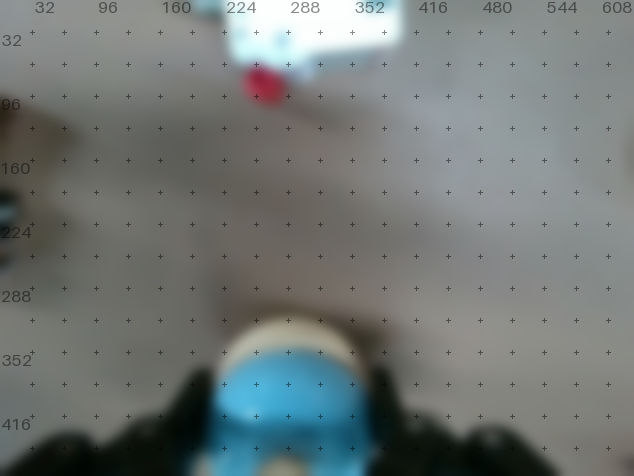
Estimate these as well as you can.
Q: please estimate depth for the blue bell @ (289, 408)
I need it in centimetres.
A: 12.2
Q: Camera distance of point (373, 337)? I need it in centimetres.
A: 16.1
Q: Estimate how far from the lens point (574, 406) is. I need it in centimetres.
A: 16.6
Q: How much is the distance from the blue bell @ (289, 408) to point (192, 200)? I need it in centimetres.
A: 8.1
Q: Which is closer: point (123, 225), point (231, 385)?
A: point (231, 385)
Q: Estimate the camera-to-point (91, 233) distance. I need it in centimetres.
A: 15.3
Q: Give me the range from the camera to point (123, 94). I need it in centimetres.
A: 14.0
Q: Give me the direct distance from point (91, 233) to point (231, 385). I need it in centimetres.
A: 8.0
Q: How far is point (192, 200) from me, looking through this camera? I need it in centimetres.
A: 14.9
